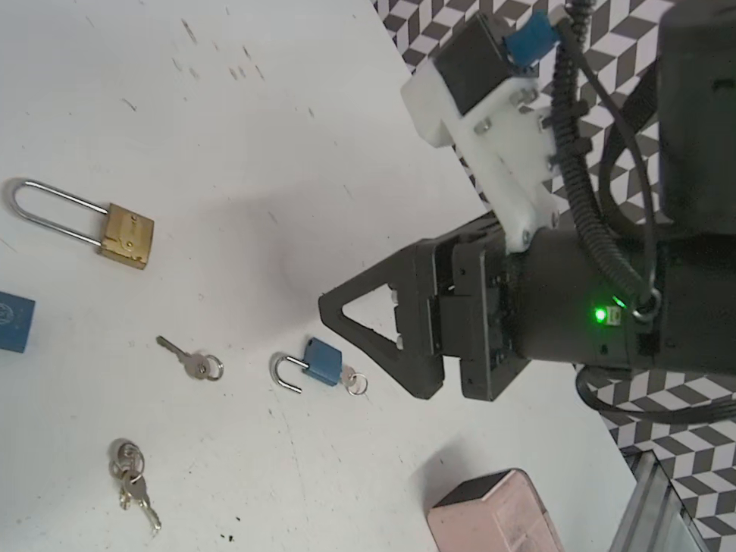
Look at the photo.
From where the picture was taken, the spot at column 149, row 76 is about 353 millimeters away.
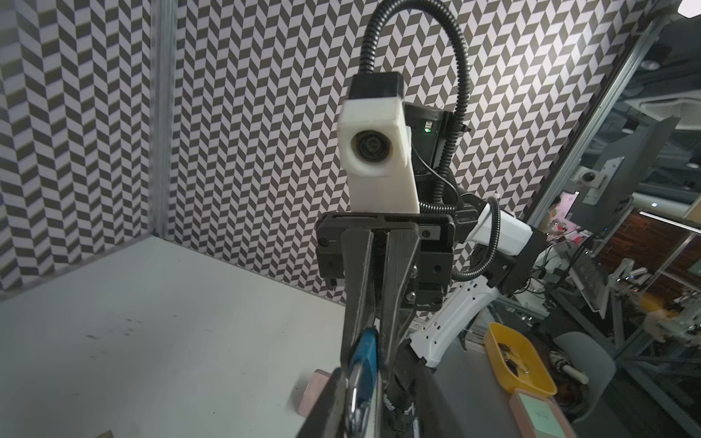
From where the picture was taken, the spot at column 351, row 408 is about 79 millimeters away.
